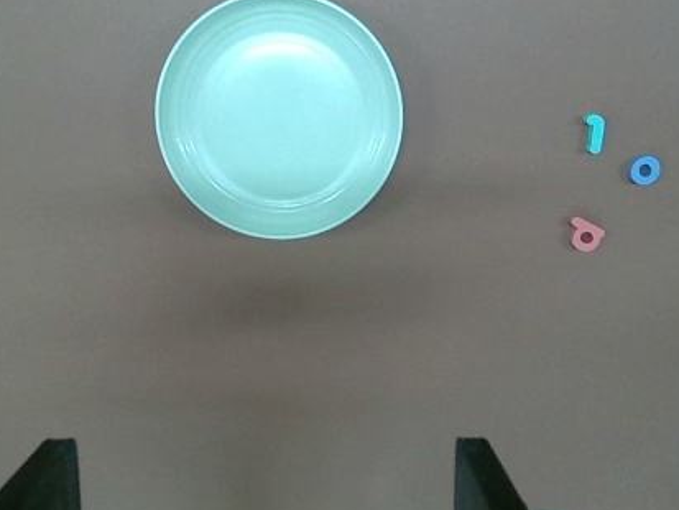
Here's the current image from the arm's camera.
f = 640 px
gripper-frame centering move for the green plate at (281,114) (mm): 13 to the left, then 110 up
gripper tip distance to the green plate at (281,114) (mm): 390
